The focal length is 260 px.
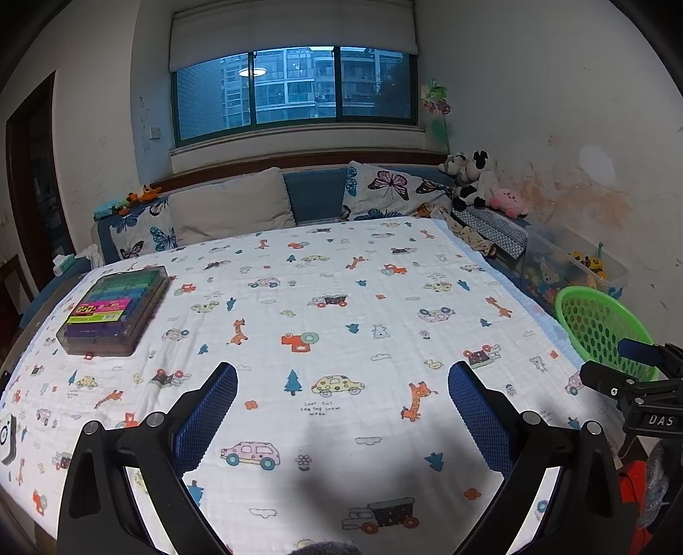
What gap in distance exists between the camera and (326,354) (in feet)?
0.96

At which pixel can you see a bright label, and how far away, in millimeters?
(114, 308), 304 millimeters

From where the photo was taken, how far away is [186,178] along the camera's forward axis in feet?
4.37

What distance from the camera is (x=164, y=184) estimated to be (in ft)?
4.27

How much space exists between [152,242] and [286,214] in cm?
71.8

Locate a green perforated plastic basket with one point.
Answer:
(598, 329)

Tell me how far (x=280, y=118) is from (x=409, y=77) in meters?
1.18

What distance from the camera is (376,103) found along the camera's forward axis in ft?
5.84

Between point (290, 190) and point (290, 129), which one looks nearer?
point (290, 190)

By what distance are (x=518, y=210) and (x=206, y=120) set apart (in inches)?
89.28

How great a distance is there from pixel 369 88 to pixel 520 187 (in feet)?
4.83

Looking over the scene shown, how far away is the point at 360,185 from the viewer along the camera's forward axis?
4.022 feet

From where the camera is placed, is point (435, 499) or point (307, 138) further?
point (307, 138)

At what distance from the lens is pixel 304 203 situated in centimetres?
129.0

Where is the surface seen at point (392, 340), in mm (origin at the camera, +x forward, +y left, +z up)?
(306, -62, -59)

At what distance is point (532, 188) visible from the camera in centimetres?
98.7

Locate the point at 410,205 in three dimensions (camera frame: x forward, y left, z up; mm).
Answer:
(1245, -352, 427)

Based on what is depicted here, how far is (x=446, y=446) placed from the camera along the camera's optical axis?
189mm
